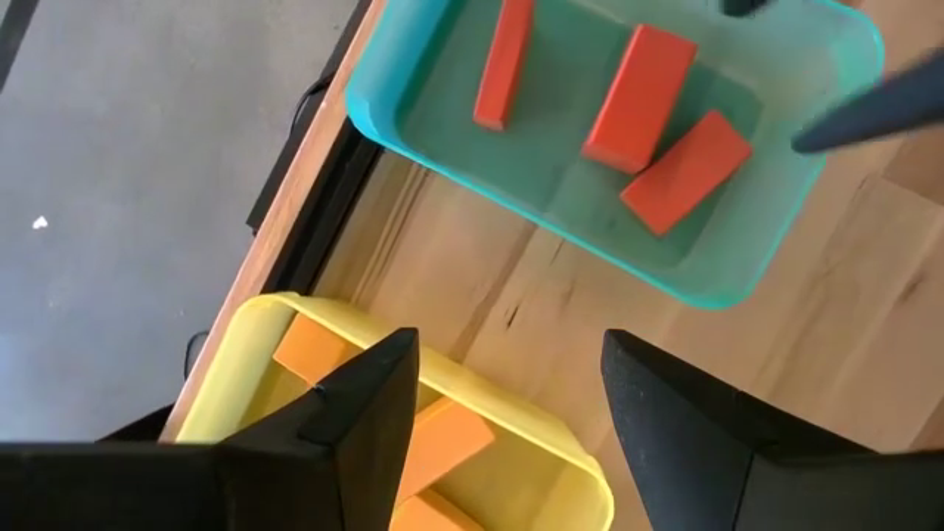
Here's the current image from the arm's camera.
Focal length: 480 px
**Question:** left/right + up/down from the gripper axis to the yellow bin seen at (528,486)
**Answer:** 1.9 cm right and 14.9 cm down

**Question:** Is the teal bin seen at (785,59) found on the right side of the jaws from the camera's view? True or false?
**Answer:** true

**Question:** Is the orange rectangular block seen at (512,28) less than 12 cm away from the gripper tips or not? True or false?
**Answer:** false

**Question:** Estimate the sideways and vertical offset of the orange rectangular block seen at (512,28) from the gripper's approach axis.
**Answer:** 0.7 cm right and 8.6 cm up

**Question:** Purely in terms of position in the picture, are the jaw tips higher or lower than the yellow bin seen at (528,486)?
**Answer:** higher

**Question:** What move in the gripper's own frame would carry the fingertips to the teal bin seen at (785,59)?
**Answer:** 13.8 cm right, 7.3 cm up and 15.1 cm forward

